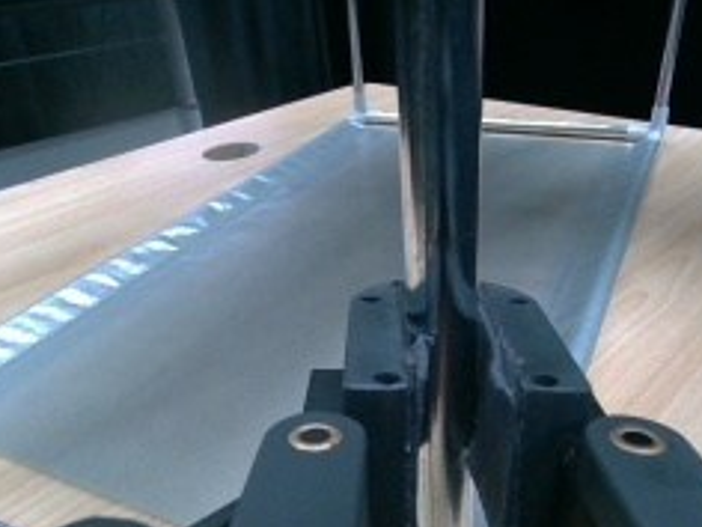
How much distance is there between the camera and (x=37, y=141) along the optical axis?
5.817 feet

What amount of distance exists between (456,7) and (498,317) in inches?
1.67

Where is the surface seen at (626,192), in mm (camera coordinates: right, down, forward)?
(182, -47, 422)

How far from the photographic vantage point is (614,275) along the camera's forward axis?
0.327 m

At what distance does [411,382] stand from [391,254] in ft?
0.957

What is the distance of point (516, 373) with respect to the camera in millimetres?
79

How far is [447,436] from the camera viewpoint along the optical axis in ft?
0.304

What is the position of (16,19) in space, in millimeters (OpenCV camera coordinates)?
(-861, -627, 1732)

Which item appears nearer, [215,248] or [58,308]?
[58,308]

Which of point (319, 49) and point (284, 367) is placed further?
point (319, 49)

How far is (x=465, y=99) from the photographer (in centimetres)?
8.1

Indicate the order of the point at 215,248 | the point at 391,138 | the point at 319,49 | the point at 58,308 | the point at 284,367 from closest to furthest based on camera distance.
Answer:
the point at 284,367 < the point at 58,308 < the point at 215,248 < the point at 391,138 < the point at 319,49

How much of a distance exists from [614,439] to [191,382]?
0.764ft

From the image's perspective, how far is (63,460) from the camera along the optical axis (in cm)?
24.2

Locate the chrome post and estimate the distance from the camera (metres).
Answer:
(441, 168), 0.083 metres

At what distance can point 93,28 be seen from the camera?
1.809 m

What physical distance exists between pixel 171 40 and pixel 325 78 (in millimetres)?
888

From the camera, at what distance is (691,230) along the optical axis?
0.365 meters
